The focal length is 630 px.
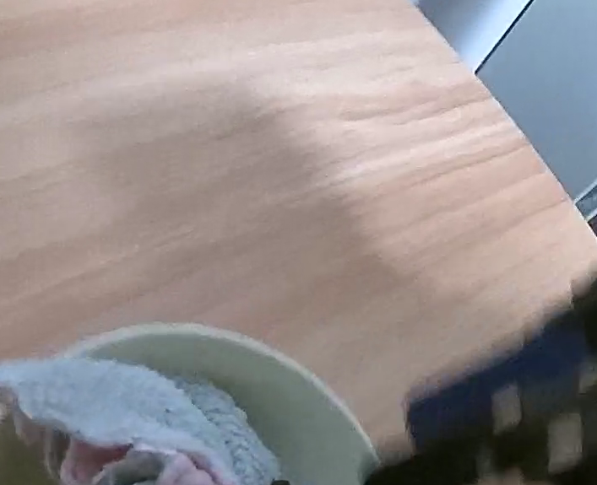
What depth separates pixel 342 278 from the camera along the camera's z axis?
1.035ft

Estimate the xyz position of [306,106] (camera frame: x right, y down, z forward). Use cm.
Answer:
(0.5, -8.1, 36.9)

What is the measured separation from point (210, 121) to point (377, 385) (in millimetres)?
163

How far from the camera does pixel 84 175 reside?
288 millimetres

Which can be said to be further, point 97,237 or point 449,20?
point 449,20

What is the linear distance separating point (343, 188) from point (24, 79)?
0.18 m

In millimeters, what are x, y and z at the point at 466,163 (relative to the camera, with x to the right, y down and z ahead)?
(110, -54, 404)

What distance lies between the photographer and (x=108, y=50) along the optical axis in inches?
13.21

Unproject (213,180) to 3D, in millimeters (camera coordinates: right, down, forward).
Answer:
(-42, -32, 316)

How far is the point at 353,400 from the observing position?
28.3cm

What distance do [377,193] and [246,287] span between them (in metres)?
0.11

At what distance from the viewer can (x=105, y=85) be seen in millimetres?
321

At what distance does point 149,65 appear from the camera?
0.34 m

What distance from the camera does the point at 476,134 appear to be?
426 millimetres

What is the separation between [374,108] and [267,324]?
176 mm

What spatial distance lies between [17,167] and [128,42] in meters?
0.11

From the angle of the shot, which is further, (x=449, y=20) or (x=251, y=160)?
(x=449, y=20)

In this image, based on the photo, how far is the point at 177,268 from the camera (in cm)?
28.2

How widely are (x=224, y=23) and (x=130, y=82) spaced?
3.35 inches

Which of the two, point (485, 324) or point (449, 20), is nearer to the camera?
point (485, 324)

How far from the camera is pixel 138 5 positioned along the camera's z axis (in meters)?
0.36
